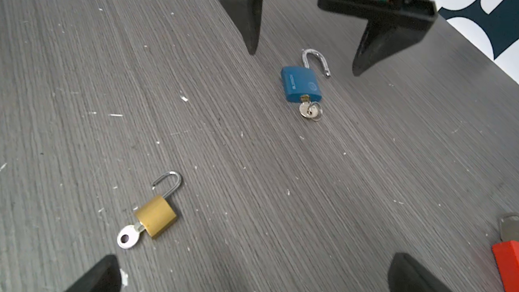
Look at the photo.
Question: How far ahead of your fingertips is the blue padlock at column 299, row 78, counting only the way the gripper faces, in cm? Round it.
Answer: ~20 centimeters.

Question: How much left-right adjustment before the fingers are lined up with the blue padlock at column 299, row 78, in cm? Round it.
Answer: 4 centimeters right.

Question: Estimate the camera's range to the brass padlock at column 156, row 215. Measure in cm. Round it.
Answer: ~19 centimeters.

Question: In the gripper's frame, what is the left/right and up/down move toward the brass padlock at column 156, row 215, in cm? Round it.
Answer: 7 centimeters left, then 6 centimeters down.

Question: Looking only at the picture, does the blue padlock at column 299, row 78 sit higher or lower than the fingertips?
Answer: Higher.

